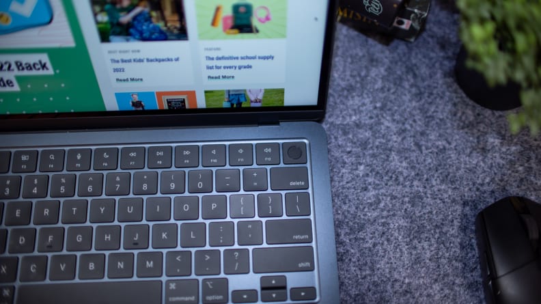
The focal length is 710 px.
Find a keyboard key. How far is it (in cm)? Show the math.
Pixel: (283, 259)
Opposite edges: (253, 261), (313, 258)
Apparent size = sqrt((313 - 253)**2 + (261 - 258)**2) = 60 px
Real size ~ 4.1 cm
Depth = focal length * real size / apparent size = 710 * 4.1 / 60 = 48.5 cm
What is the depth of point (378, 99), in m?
0.563
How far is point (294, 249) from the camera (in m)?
0.487
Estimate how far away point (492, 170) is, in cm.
53.8
